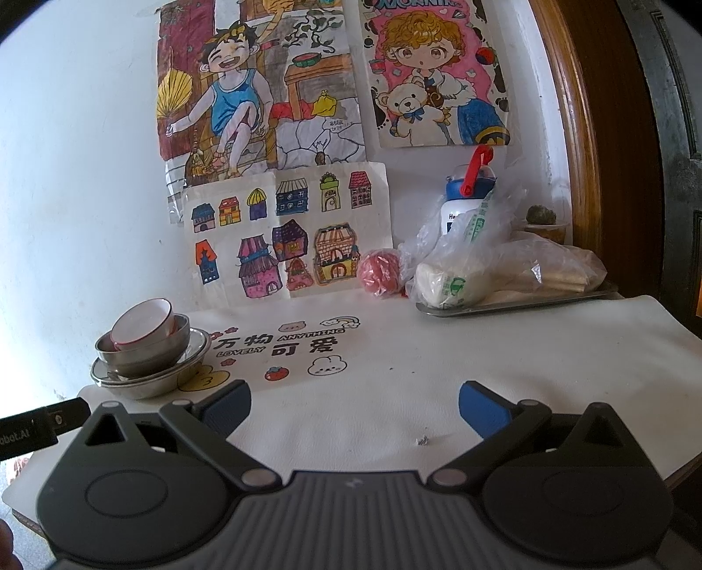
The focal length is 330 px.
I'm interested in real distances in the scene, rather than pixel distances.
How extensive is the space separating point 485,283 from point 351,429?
245 millimetres

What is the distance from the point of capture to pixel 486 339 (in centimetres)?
32.9

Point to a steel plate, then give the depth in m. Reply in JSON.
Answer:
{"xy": [149, 379], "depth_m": 0.275}

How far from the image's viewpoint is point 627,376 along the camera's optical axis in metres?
0.207

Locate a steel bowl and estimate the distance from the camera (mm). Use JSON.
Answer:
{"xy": [147, 350], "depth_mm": 291}

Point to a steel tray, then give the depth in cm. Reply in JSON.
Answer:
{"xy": [517, 302], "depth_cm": 37.1}

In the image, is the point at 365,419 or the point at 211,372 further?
the point at 211,372

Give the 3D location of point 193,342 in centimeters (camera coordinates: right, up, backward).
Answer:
(-20.4, -4.7, -37.2)

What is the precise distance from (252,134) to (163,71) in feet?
0.847

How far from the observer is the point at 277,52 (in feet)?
1.425

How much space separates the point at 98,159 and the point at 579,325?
2.857 ft

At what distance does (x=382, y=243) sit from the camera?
55.6cm

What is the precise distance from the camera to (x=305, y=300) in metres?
0.556

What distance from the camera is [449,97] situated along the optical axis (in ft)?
1.568

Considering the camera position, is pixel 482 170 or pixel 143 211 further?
pixel 143 211

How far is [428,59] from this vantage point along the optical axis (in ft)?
1.484

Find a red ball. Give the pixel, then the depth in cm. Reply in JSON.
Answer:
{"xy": [379, 274], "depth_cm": 48.9}

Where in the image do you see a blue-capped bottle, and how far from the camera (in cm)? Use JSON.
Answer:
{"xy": [467, 193], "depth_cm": 44.4}

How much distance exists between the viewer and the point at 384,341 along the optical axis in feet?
1.207

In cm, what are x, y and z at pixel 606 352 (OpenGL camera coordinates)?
(24.9, -4.7, -24.9)

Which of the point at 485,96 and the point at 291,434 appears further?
the point at 485,96

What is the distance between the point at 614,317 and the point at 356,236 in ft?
1.384
